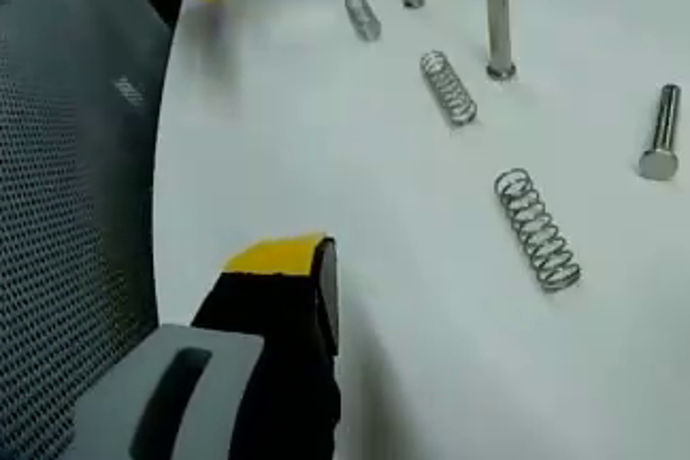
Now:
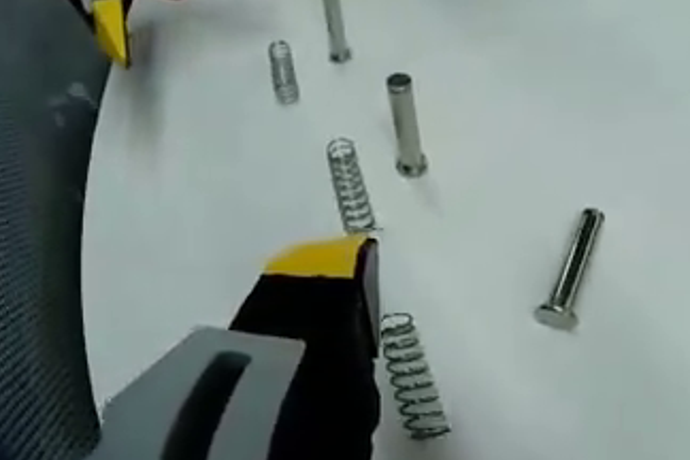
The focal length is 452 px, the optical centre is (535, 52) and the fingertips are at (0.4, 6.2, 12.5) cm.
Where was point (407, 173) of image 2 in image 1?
[498, 77]
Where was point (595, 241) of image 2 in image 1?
[678, 105]
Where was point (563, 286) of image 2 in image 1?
[659, 137]
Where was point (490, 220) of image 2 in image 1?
[581, 103]
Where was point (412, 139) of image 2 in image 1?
[505, 37]
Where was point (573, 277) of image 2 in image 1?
[666, 130]
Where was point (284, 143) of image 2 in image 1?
[373, 68]
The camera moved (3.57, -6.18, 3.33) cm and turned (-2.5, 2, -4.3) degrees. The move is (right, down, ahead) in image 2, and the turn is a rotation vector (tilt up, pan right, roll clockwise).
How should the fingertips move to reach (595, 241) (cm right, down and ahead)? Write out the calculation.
Match in image 1: (678, 105)
Lens distortion: small
Corrected for the turn = (678, 105) rotated by (2.5, -2, 4.3) degrees = (657, 94)
Disparity in y = 94 − 241 = -147 px
Pixels from centre = 94 − 52 = 42 px
Depth = (focal length × move down − pixels from centre × move ahead) / disparity = (452 × (-6.18) − 42 × 3.33) / (-147) = (-2793.36 − 139.86) / (-147) = -2933.22 / (-147) = 20.0 cm
Right of the camera ≈ 2.8 cm
Down from the camera ≈ 8.9 cm
From the fingertips = (right, down, depth) − fingertips = (2.8, 8.9, 20.0) − (0.4, 6.2, 12.5) = (2.4, 2.7, 7.5) cm
Is that point where the fingertips would close? no
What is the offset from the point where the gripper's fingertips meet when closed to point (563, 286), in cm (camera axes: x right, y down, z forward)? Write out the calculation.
Match in image 1: (659, 137)
Lens distortion: too large to triangulate
Depth ≈ 17.1 cm
Right of the camera ≈ 1.2 cm
Down from the camera ≈ 9.8 cm
From the fingertips = (right, down, depth) − fingertips = (1.2, 9.8, 17.1) − (0.4, 6.2, 12.5) = (0.8, 3.6, 4.6) cm
Is that point where the fingertips would close? no
